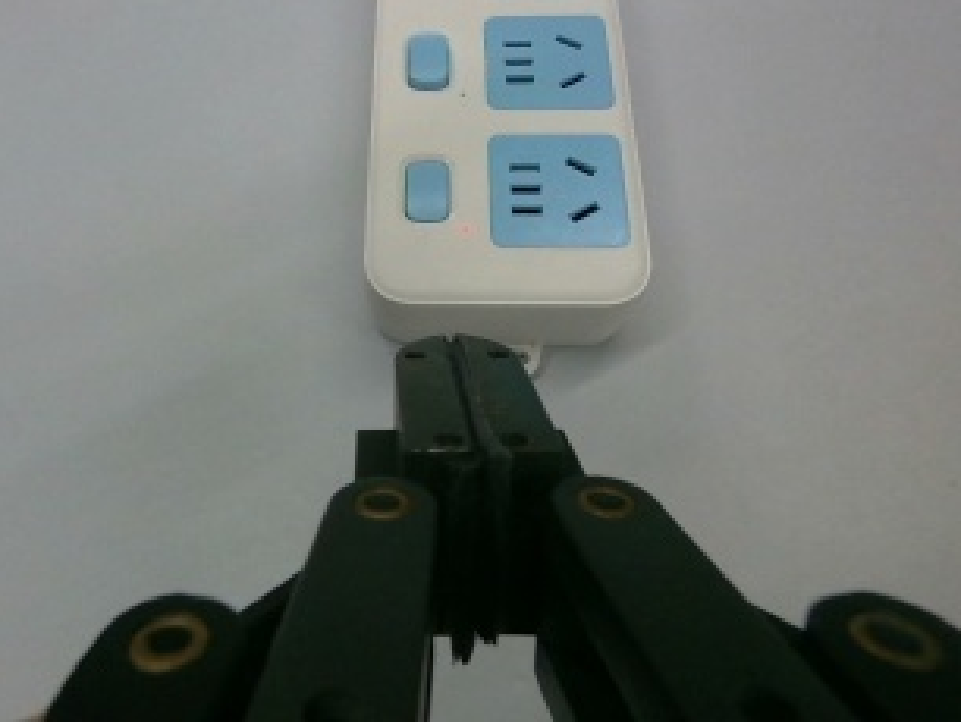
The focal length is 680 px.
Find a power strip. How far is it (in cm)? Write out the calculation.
Location: (504, 240)
Endpoints: (372, 160), (635, 160)
Size in pixels = 635 − 372 = 263 px
Physical size ≈ 6.9 cm
Depth = focal length × physical size ÷ size in pixels = 680 × 6.9 ÷ 263 = 17.8 cm
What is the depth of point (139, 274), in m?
0.204
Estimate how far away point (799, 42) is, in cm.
23.0
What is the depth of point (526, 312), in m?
0.166
